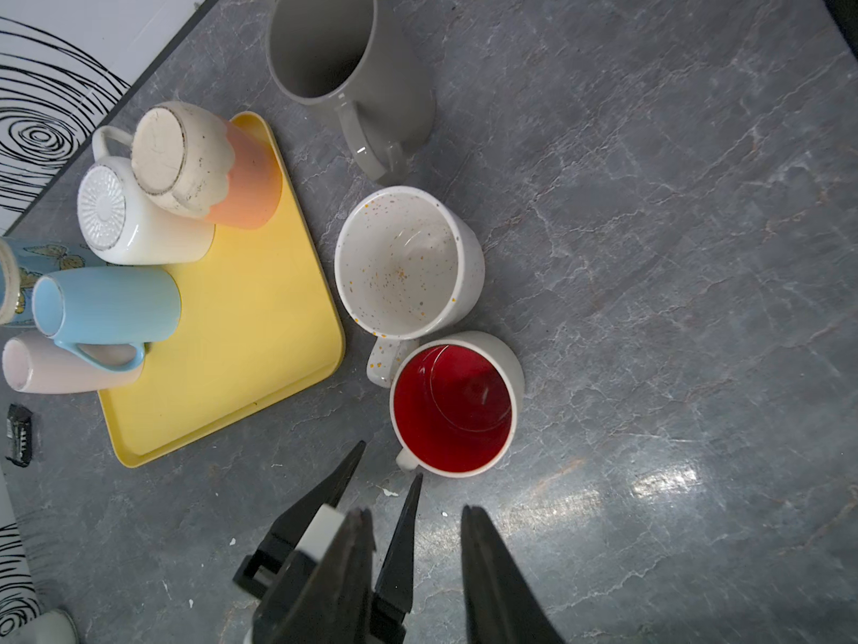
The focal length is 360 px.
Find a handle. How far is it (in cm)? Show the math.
Location: (390, 352)
Edge pixels: (371, 380), (399, 340)
Size in the image = sqrt((399 - 371)^2 + (380 - 340)^2) = 49 px
True size ≈ 3.2 cm
Depth = focal length * true size / size in the image = 360 * 3.2 / 49 = 23.5 cm
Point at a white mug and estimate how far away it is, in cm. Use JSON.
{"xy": [132, 233], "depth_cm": 32.7}
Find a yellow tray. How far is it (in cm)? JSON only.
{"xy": [257, 341], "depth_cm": 38.8}
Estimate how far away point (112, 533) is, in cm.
50.2
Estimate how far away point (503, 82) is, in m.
0.29
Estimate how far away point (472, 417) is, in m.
0.30
